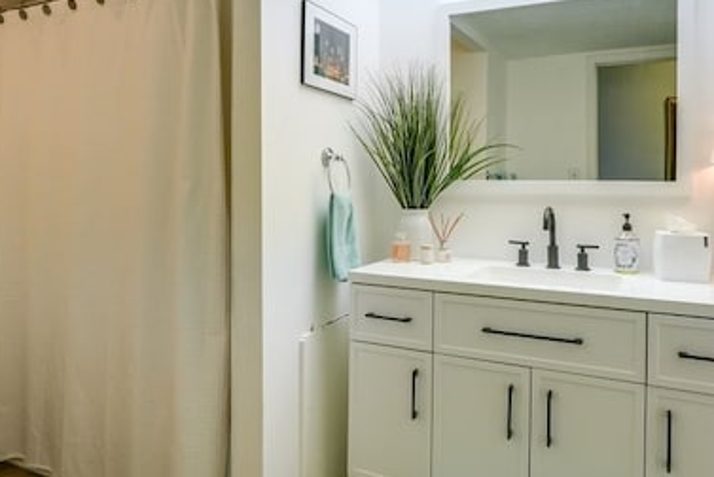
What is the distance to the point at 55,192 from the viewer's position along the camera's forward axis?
2.13 meters

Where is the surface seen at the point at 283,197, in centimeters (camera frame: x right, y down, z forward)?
(-24, -15, 178)

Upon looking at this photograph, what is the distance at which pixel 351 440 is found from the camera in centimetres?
199

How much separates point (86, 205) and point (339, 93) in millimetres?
1051

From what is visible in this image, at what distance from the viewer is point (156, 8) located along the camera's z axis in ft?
6.03

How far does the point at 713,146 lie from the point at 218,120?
5.64 ft

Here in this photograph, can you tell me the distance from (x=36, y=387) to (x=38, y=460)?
306 millimetres

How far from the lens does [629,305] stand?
59.1 inches

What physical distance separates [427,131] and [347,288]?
28.7 inches

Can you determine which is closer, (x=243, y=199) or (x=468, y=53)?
(x=243, y=199)

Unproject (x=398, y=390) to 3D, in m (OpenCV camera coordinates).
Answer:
(0.15, 0.52, 1.88)

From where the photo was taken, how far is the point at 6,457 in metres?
2.38

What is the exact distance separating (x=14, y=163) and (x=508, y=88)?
207cm

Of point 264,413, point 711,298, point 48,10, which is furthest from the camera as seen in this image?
point 48,10

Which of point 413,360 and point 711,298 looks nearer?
point 711,298

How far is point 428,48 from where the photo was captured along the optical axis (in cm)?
221

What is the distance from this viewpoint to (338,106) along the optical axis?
6.72 ft

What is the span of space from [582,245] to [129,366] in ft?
5.71

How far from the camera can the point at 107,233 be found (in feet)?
6.63

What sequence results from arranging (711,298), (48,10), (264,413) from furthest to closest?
(48,10) > (264,413) > (711,298)

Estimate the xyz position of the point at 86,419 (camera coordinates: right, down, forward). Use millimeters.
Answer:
(-1024, 673, 2142)

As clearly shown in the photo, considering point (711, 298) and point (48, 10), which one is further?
point (48, 10)

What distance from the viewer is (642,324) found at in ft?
4.91
